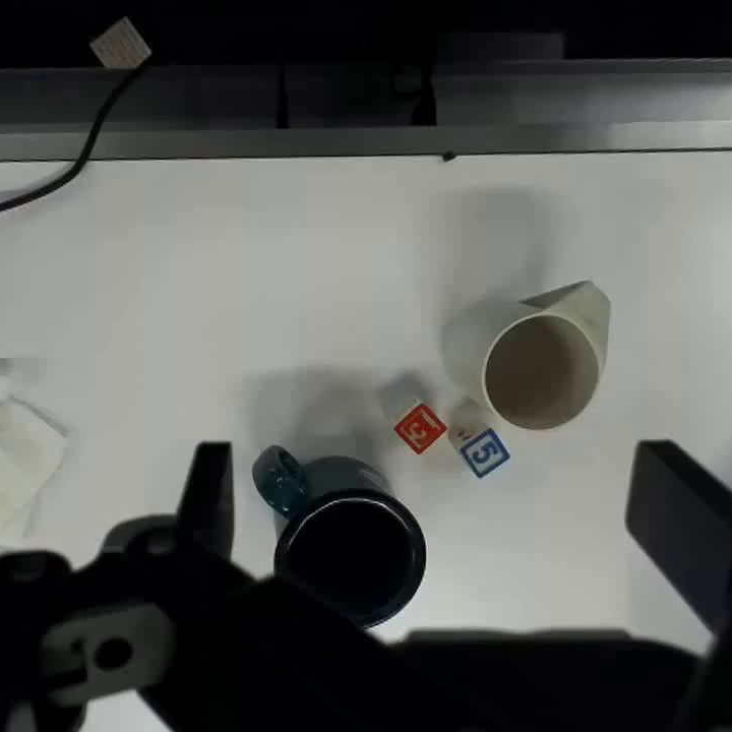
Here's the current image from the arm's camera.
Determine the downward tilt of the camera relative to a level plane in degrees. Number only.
76
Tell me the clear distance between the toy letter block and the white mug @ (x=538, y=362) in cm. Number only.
2.9
